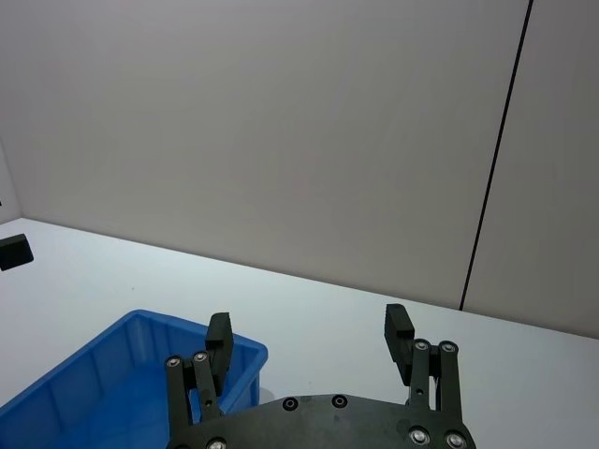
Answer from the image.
Input: Let me know the depth of pixel <382, 105>.
Output: 49.7 centimeters
Input: Which would the camera see as farther away: pixel <43, 246> or pixel <525, 281>?
Output: pixel <43, 246>
Input: Compare the depth of pixel <71, 112> and pixel <279, 81>. Which is farther?
Output: pixel <71, 112>
Input: Would pixel <101, 323> be more than 30 centimeters from the camera in this shot?
Output: yes
Input: How far is it from pixel <71, 112> over to pixel <279, 81>?
Output: 42.0 centimeters
Input: In this image, is pixel <122, 337> over 57 centimeters away from the camera?
Output: no
